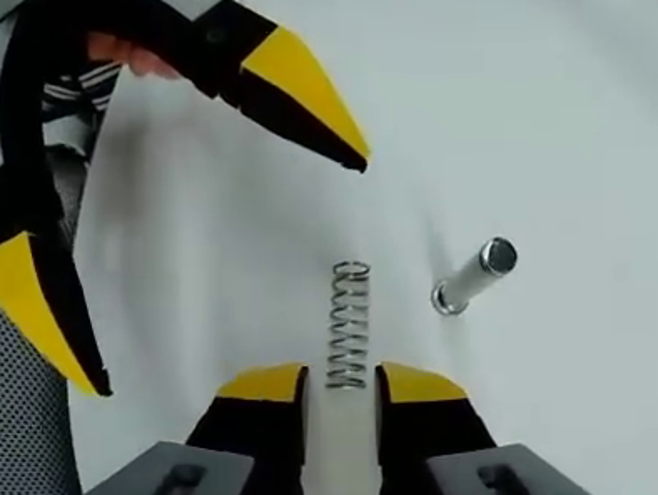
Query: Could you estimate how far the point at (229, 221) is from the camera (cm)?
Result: 16.5
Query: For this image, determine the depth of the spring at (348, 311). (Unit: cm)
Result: 14.6
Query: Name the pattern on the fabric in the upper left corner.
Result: Dark and light stripes
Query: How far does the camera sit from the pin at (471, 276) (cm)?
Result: 11.0
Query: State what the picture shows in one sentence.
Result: Two black and yellow grippers are over a white surface that holds a metal spring and a shiny cylindrical part.
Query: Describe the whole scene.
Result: A metal coil spring stands or lies on a white surface near the tips of a black and yellow gripper at the bottom of the view. To its right is a shiny, silvery cylindrical part with a wider ring at one end. Another black and yellow two-jawed gripper reaches in from the left, with part of a hand and some striped fabric visible behind it.
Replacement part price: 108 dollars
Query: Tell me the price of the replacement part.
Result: The replacement part costs 108 dollars.
